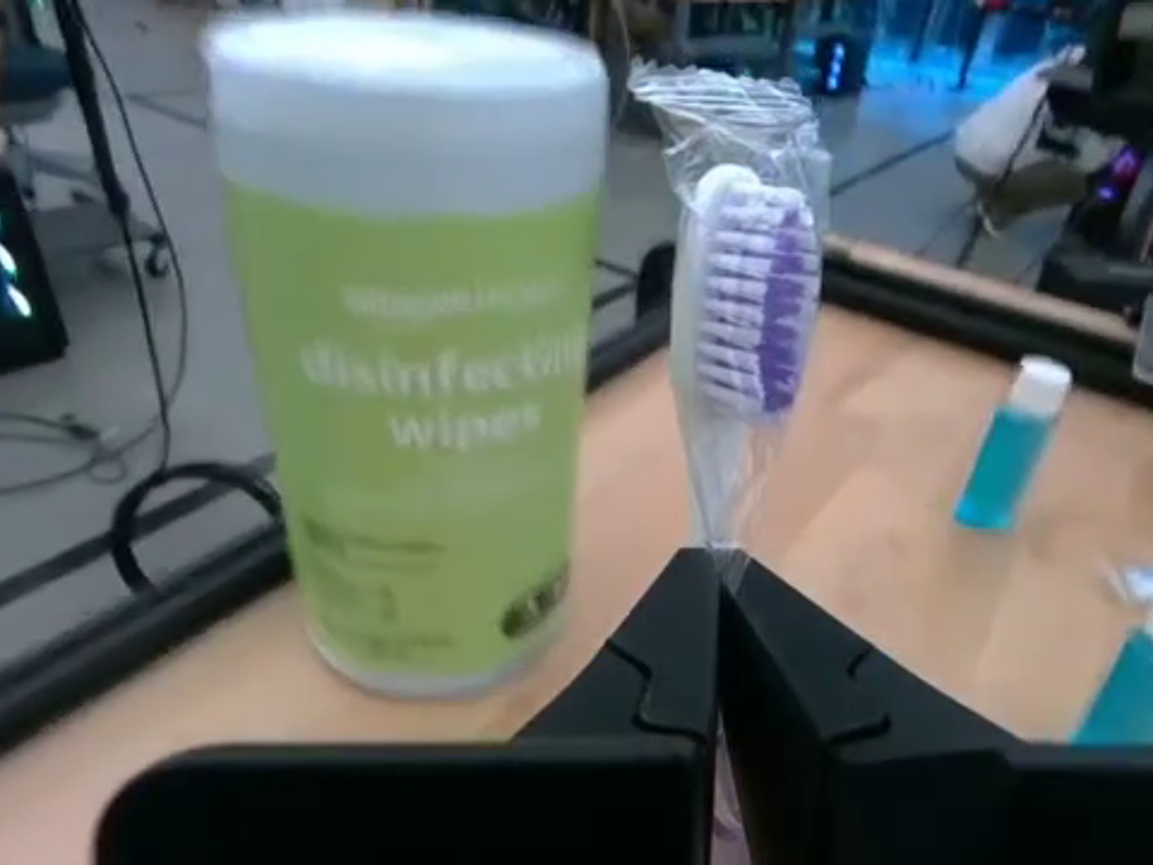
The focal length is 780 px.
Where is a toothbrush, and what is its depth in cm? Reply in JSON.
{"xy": [750, 255], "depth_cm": 9.9}
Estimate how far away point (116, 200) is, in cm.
240.9
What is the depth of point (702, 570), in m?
0.097
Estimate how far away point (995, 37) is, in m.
5.231
